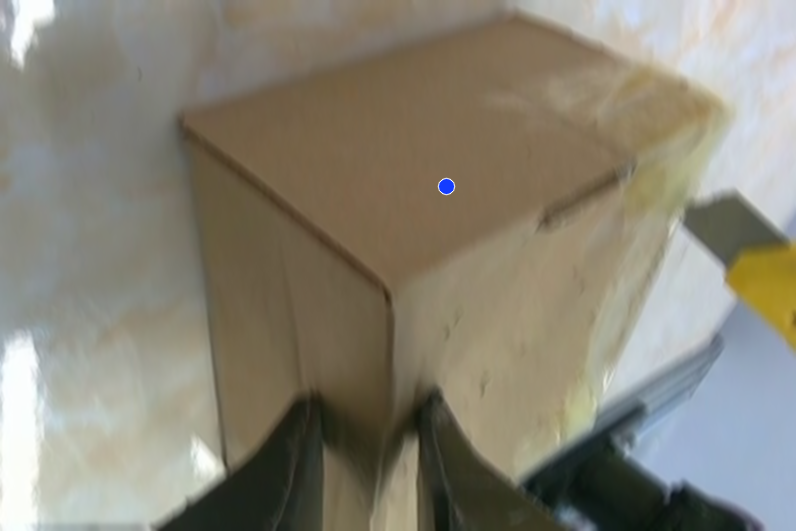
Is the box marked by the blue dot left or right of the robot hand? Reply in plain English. Right, that's it.
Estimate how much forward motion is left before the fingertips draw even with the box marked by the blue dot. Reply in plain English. Still 1.3 centimetres.
